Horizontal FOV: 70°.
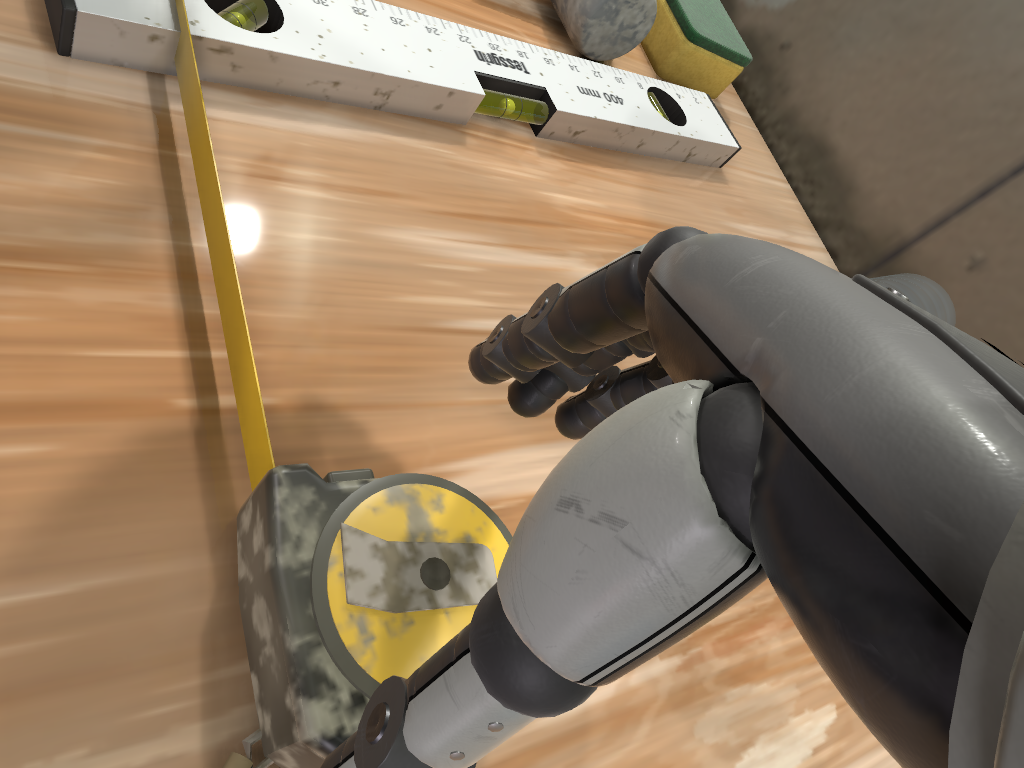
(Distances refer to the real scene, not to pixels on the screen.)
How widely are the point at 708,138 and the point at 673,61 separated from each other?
0.278ft

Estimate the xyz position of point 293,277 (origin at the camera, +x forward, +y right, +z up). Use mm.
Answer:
(259, -78, 38)

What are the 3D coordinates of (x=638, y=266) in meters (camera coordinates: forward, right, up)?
(0.122, 0.021, 0.020)

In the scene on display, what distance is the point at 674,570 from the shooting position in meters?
0.077

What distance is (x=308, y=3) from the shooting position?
30.9cm

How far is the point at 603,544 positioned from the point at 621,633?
11mm

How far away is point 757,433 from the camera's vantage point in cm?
7.4

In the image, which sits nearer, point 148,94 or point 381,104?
point 148,94

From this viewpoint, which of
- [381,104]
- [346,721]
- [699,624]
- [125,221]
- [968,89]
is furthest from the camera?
[968,89]

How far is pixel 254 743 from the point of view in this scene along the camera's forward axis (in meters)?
0.181

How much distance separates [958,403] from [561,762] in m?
0.199

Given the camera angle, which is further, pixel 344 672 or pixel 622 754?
pixel 622 754

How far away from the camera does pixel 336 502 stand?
0.187 m

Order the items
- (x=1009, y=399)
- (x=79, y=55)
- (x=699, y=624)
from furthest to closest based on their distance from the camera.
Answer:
(x=79, y=55) > (x=699, y=624) > (x=1009, y=399)

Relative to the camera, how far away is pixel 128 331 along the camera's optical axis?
0.216 meters

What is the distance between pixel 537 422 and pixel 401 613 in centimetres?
12.4

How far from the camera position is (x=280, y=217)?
0.269 metres

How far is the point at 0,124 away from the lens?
0.226m

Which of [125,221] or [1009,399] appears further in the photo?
[125,221]

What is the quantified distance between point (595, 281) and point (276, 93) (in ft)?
0.744

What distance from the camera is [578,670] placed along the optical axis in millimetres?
86

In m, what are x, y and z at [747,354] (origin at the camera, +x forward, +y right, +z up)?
(0.080, 0.026, 0.003)

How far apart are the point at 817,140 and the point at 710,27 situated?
0.116 meters
